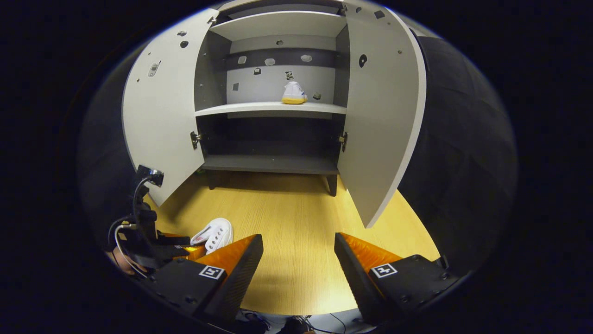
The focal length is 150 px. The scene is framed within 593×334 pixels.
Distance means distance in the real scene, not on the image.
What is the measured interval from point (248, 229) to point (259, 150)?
1.097 feet

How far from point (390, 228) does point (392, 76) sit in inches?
18.29

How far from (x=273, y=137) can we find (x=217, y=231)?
1.729ft

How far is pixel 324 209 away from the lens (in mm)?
456

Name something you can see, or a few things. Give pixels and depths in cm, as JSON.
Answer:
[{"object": "shoe cabinet", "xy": [270, 109], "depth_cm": 35.7}]

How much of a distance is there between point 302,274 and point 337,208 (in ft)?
0.877

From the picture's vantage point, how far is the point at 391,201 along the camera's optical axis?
49.0 cm

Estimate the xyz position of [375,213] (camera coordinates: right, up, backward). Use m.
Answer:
(0.130, -0.080, -0.211)

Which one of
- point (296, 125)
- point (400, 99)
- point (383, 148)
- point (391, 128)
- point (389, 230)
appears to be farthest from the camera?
point (296, 125)

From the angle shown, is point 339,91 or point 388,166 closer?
point 388,166

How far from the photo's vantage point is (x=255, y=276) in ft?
0.808

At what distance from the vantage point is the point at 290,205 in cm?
47.0

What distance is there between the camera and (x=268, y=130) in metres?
0.662

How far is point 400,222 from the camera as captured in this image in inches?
15.24

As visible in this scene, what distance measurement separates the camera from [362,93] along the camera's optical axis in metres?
0.253

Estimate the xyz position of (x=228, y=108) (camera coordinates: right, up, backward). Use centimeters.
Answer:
(-19.4, 20.0, -35.0)

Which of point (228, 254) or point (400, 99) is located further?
point (400, 99)

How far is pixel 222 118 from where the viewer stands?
57.0 centimetres
